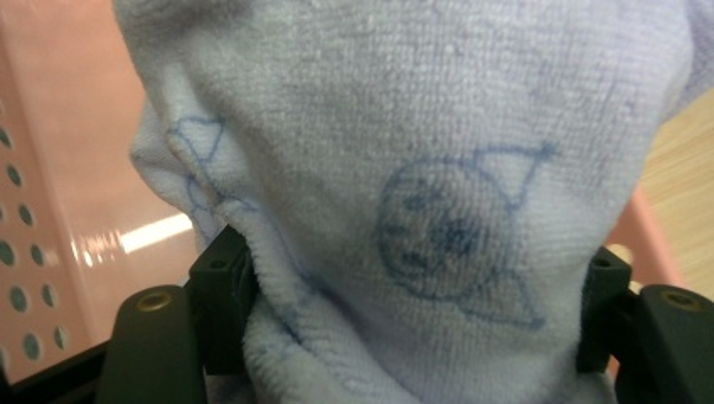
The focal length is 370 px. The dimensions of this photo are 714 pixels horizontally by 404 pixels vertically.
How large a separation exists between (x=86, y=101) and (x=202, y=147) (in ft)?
0.44

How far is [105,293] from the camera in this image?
0.15 metres

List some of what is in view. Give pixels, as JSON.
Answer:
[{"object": "towel", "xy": [438, 159]}]

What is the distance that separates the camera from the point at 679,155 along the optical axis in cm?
26.5

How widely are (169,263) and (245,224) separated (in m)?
0.10

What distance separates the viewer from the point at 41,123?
0.16 metres

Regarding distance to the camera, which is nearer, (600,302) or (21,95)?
(600,302)

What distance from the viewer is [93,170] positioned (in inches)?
6.30

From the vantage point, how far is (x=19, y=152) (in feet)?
0.47

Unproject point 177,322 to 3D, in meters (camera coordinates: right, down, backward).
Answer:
(-0.030, 0.020, -0.061)

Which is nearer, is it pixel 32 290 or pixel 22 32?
pixel 32 290

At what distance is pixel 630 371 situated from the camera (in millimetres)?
67

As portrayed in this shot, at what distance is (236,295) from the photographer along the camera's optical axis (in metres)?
0.07

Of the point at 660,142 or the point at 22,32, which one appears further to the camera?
the point at 660,142

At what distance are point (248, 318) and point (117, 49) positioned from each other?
16.4cm

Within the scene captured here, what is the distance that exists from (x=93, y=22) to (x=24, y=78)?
0.04 m

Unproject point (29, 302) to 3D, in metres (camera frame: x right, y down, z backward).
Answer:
(-0.109, 0.033, -0.121)

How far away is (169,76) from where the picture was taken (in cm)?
7.6
